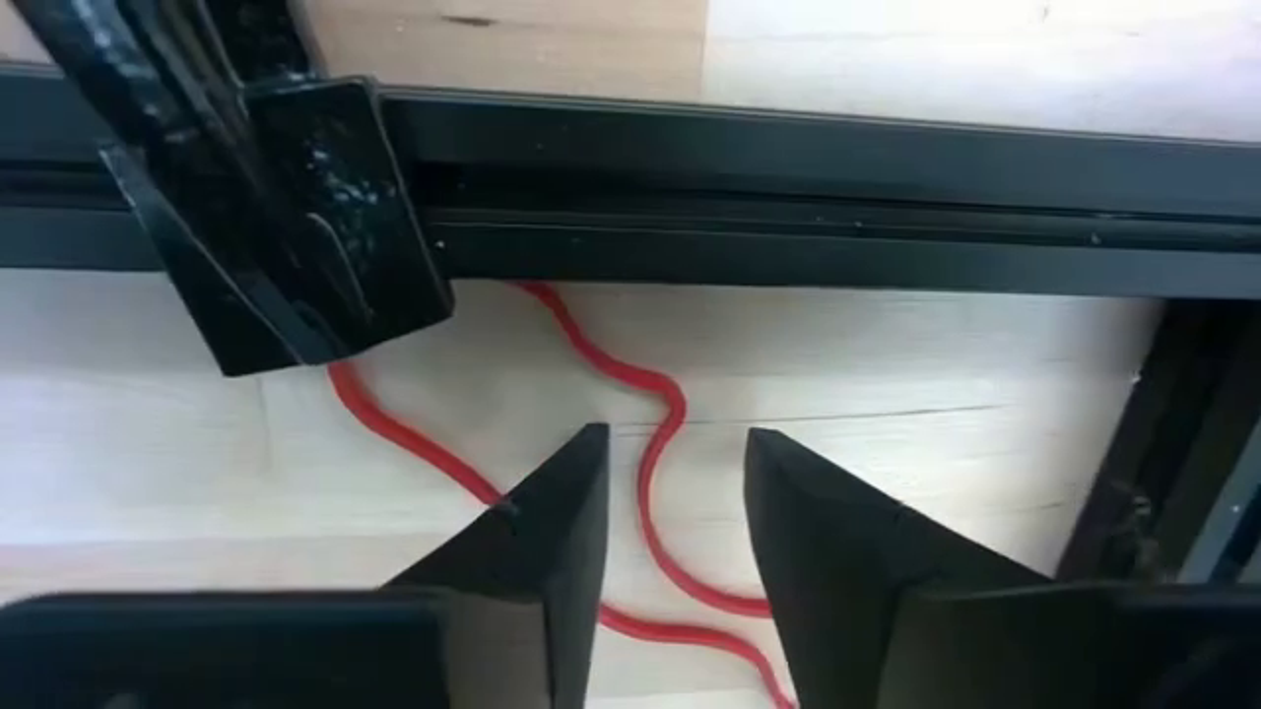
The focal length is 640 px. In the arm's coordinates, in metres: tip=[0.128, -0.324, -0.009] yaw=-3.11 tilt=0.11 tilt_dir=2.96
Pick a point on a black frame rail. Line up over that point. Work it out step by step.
Black frame rail: pixel (791, 178)
Going straight down, the gripper lands at: (684, 451)
Error right in the image ≈ 0.007 m
Error up in the image ≈ 0.050 m
Image right, in the arm's axes = (cos(yaw), sin(yaw)) = (cos(-3.11), sin(-3.11)) = (-1.000, -0.032)
Image up, in the arm's axes = (-sin(yaw), cos(yaw)) = (0.032, -1.000)
Move = error right · image right + error up · image up = 0.007 · (-1.000, -0.032) + 0.050 · (0.032, -1.000) = (-0.005, -0.050) m
New position = tip + move = (0.128, -0.324) + (-0.005, -0.050) = (0.123, -0.374) m
Distance to move = √((-0.005)² + (-0.050)²) = 0.050 m
Lined up before moving (within 0.02 m)? 0.050 ≥ 0.02, so no
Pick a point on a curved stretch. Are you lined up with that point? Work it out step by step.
Curved stretch: pixel (670, 426)
Going straight down, the gripper lands at: (684, 451)
Error right in the image ≈ -0.003 m
Error up in the image ≈ 0.006 m
Image right, in the arm's axes = (cos(yaw), sin(yaw)) = (cos(-3.11), sin(-3.11)) = (-1.000, -0.032)
Image up, in the arm's axes = (-sin(yaw), cos(yaw)) = (0.032, -1.000)
Move = error right · image right + error up · image up = -0.003 · (-1.000, -0.032) + 0.006 · (0.032, -1.000) = (0.003, -0.006) m
New position = tip + move = (0.128, -0.324) + (0.003, -0.006) = (0.131, -0.330) m
Distance to move = √(0.003² + (-0.006)²) = 0.007 m
Lined up (within 0.02 m)? 0.007 < 0.02, so yes
